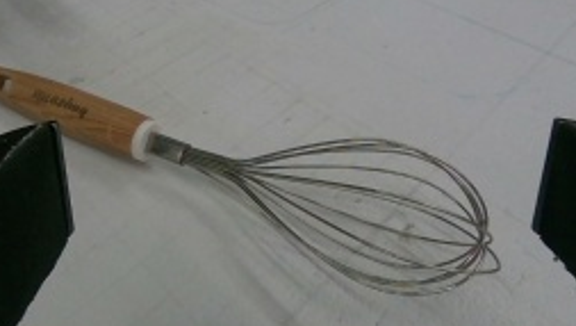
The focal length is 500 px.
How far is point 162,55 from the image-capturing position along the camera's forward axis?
0.29 meters

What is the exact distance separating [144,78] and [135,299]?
0.446 ft

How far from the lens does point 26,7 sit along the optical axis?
0.33 metres

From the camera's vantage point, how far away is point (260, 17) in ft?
1.06

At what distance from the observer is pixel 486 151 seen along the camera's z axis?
0.25m

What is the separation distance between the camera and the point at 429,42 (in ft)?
1.00

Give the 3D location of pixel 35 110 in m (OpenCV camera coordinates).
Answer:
(-0.130, -0.027, 0.243)

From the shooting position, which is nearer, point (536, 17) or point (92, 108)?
point (92, 108)

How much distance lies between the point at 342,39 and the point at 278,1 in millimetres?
62

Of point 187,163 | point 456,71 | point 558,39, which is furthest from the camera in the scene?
point 558,39

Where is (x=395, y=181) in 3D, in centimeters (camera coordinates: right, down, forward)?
(4.9, 0.8, 23.5)

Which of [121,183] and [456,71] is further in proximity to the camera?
[456,71]

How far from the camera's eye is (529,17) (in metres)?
0.32

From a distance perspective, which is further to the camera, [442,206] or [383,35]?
[383,35]

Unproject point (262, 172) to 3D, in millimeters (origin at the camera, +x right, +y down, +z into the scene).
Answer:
(-12, 4, 236)

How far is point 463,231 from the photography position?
0.718ft

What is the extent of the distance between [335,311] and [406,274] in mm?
33

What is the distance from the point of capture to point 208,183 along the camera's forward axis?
23.3 centimetres

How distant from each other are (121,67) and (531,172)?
227 mm

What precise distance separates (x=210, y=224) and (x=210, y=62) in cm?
11.4

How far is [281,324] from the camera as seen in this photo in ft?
0.63

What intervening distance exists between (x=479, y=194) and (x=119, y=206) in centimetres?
16.2

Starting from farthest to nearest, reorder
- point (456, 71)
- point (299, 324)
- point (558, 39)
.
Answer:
1. point (558, 39)
2. point (456, 71)
3. point (299, 324)
